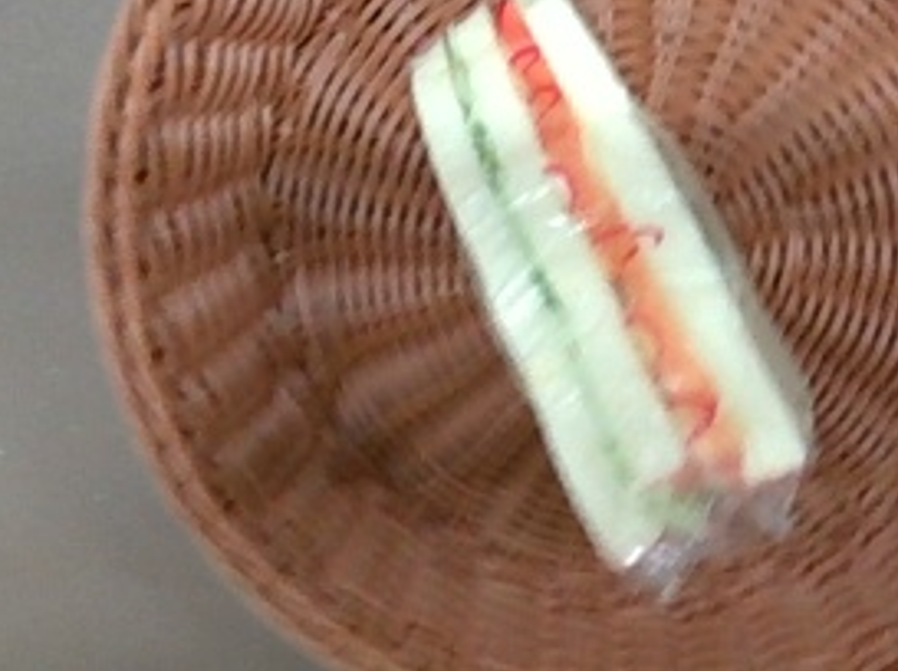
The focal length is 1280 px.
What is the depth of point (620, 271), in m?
0.281
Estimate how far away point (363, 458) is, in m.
0.388
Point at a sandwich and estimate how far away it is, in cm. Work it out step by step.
Position in the image: (610, 307)
Edge pixels: (498, 330), (710, 217)
Apparent size = sqrt((710 - 498)^2 + (330 - 217)^2) = 240 px
Real size ≈ 5.5 cm
Depth = focal length * real size / apparent size = 1280 * 5.5 / 240 = 29.3 cm
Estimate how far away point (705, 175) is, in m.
0.352
